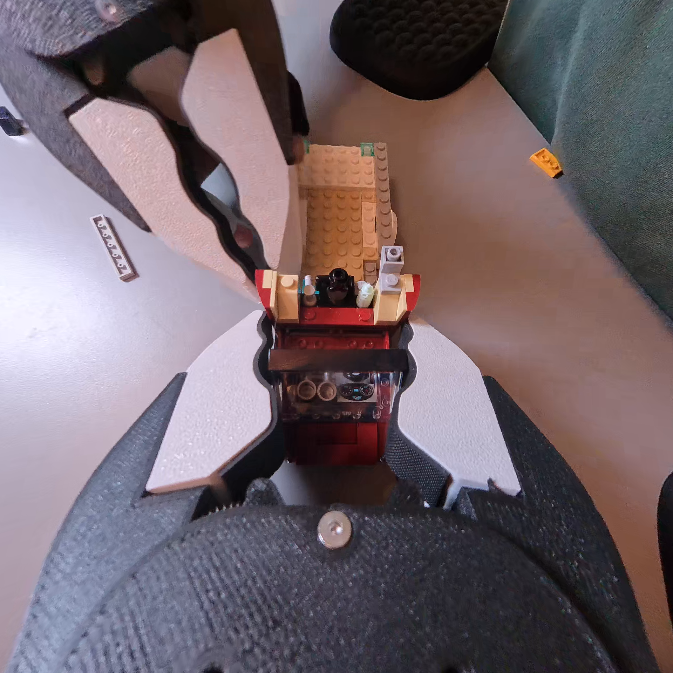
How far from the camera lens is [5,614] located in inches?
4.51

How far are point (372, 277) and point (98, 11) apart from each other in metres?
0.133

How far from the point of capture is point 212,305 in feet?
0.540

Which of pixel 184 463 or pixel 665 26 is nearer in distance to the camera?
pixel 184 463

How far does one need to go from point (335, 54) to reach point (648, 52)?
8.44 inches

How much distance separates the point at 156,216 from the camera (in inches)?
4.44

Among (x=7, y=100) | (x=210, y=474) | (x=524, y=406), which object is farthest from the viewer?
(x=7, y=100)

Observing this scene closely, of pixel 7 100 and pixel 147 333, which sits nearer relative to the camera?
pixel 147 333

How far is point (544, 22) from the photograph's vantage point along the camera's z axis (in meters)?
0.202

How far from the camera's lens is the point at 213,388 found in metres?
0.084

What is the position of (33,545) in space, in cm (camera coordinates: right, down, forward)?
(-13.2, 9.0, 12.2)

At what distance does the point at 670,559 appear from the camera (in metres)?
0.139

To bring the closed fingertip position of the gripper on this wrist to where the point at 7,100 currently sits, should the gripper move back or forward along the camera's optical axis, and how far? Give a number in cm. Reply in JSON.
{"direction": "forward", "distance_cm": 5.5}

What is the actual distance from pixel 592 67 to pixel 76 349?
0.350 m

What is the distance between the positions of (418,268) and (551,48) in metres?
0.193

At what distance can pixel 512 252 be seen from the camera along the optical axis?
0.197 meters

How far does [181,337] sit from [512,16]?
346mm

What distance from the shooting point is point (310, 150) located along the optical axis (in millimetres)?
177

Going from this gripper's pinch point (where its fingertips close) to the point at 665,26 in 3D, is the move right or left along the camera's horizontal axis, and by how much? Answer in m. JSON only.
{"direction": "right", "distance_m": 0.169}

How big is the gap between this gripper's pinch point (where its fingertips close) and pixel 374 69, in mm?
230

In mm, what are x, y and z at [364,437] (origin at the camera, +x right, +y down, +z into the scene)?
(11, 40, 113)

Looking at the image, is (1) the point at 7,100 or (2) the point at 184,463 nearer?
(2) the point at 184,463

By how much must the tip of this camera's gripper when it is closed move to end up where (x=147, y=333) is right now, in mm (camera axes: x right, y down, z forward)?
(-104, 7, 12)

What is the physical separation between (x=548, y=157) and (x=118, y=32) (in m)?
0.278

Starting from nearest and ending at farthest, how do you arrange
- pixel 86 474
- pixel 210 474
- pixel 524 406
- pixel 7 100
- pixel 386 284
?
1. pixel 210 474
2. pixel 386 284
3. pixel 86 474
4. pixel 524 406
5. pixel 7 100

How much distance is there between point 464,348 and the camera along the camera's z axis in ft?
0.559

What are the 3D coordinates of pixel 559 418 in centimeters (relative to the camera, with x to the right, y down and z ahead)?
(12.8, 4.7, 16.2)
